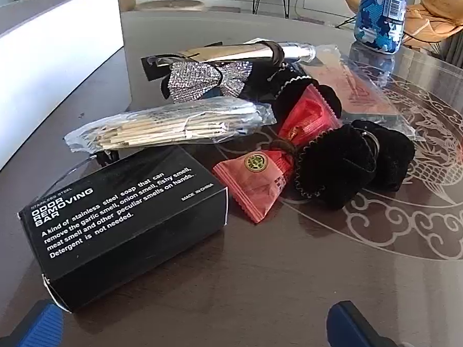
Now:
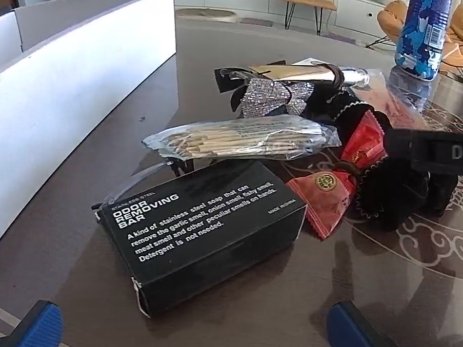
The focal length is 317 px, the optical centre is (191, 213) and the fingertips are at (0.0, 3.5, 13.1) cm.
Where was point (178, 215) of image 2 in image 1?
[90, 208]
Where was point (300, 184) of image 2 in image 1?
[229, 167]
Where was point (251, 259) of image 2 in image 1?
[171, 249]
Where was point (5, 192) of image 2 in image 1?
out of view
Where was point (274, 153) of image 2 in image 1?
[196, 137]
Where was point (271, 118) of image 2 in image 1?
[202, 101]
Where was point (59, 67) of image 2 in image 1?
out of view
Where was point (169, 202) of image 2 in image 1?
[83, 197]
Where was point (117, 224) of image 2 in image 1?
[34, 222]
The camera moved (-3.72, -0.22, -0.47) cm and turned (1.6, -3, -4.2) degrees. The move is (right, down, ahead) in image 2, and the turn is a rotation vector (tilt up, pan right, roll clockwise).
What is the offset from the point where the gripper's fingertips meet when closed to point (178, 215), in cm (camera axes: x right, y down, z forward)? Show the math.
Match in image 1: (90, 208)
Lens distortion: small
Without the rotation = (90, 208) rotated by (-1.6, 3, 4.2) degrees = (108, 210)
Parallax in x = 108 - 178 = -70 px
Pixels from centre = 108 - 191 = -83 px
Depth = (focal length * move right - pixels from centre * move ahead) / parallax = (317 * (-3.72) - (-83) * (-0.47)) / (-70) = (-1179.24 - 39.01) / (-70) = -1218.25 / (-70) = 17.4 cm
Right of the camera = (x - centre x) * depth / focal length = (178 - 191) * 17.4 / 317 = -0.7 cm
Down from the camera = (y - centre y) * depth / focal length = (215 - 213) * 17.4 / 317 = 0.1 cm
Offset = (right, down, depth) - fingertips = (-0.7, 0.1, 17.4) - (0.0, 3.5, 13.1) = (-0.7, -3.4, 4.3) cm
Would closing now pinch that exact spot? no
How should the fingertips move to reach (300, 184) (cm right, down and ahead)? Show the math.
Match in image 1: (229, 167)
Lens distortion: too large to triangulate
Estimated depth: about 20.5 cm
Right of the camera: about 7.4 cm
Down from the camera: about -2.0 cm
Offset = (right, down, depth) - fingertips = (7.4, -2.0, 20.5) - (0.0, 3.5, 13.1) = (7.4, -5.5, 7.4) cm
Would closing now pinch that exact spot? no
